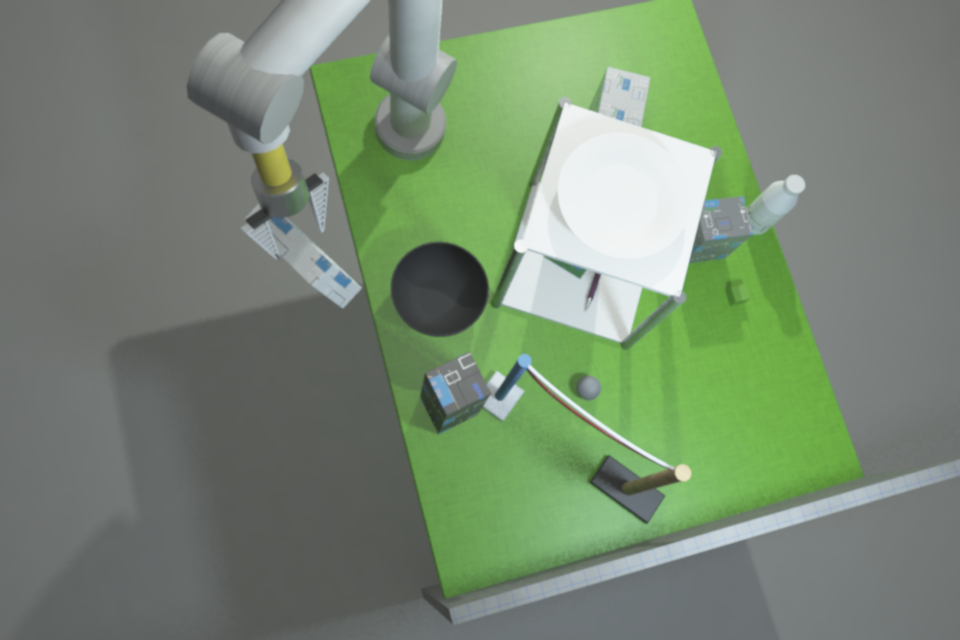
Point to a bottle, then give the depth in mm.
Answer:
[774,203], 1457 mm

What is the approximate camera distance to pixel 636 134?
1.278 meters

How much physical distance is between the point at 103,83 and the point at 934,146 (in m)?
2.071

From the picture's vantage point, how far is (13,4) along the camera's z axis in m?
2.207

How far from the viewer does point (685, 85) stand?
64.08 inches

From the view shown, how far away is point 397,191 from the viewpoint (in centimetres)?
152.2

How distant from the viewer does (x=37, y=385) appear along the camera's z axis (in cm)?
198.9

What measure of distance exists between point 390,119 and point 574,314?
43.6 centimetres

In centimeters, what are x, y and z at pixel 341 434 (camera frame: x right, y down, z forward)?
(-30.5, 25.2, 202.9)

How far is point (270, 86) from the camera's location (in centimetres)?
101.7

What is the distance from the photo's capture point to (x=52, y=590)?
188.9 centimetres

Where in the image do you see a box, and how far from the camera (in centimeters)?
(454,392), 124.8 centimeters

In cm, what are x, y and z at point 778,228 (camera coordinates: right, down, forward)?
(73.4, -22.5, 226.4)

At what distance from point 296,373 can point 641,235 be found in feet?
3.466

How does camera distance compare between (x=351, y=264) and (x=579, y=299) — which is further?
(x=351, y=264)

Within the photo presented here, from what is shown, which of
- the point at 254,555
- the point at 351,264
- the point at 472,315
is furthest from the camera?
the point at 351,264

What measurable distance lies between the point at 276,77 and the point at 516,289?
1.940 ft

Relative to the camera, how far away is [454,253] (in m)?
1.466

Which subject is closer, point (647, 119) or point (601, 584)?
point (647, 119)
